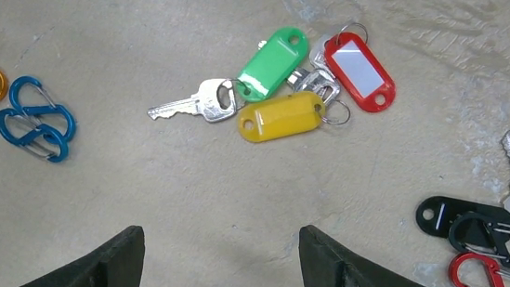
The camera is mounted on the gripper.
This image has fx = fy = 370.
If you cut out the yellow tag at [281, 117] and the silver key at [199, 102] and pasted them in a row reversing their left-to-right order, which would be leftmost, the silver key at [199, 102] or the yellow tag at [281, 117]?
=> the yellow tag
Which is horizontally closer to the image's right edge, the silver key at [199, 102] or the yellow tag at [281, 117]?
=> the yellow tag
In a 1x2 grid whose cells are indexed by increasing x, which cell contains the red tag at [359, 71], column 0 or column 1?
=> column 1
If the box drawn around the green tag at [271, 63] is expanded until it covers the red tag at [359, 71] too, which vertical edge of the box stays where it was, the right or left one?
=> left
